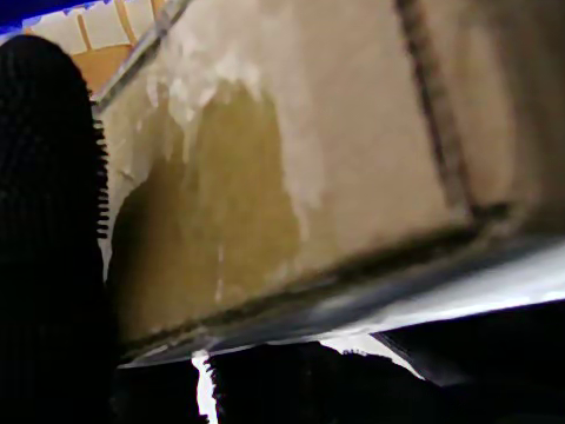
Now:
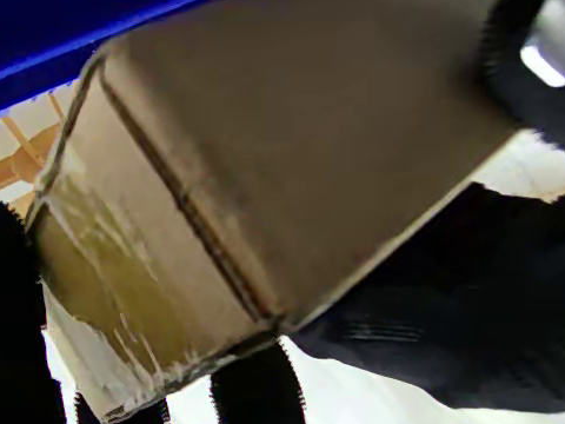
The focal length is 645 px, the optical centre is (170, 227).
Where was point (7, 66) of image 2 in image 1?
out of view
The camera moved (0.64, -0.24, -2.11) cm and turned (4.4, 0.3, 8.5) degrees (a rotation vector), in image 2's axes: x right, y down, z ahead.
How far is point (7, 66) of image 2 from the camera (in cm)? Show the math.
Match in image 1: out of view, so can't triangulate
Estimated depth ≈ 28.2 cm
